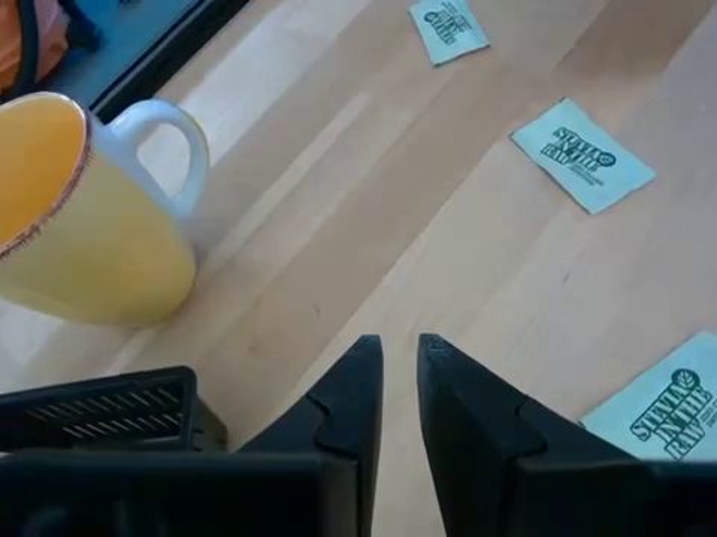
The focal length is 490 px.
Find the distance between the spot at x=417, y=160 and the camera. 266 mm
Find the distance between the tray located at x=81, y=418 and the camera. 213 mm
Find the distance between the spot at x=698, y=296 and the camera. 201 mm
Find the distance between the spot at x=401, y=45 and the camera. 310 mm
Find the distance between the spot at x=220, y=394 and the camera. 233 mm
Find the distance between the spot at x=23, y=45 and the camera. 1773 mm
